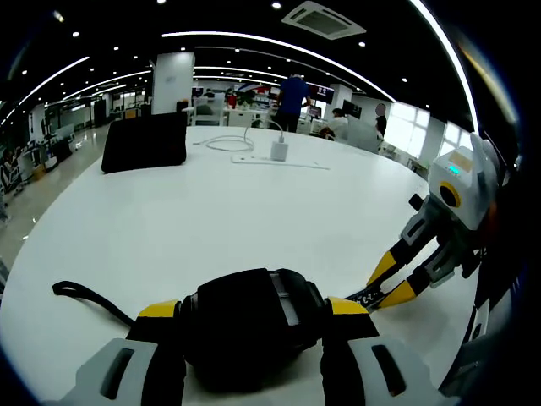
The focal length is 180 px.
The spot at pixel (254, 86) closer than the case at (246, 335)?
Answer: no
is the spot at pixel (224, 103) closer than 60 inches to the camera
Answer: no
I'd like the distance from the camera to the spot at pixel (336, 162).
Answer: Looks like 59.9 centimeters.
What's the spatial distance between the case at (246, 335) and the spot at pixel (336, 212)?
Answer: ~28.6 centimeters
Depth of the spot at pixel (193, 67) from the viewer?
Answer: 361.7 centimeters, roughly.
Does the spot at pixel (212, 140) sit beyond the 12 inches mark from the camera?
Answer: yes
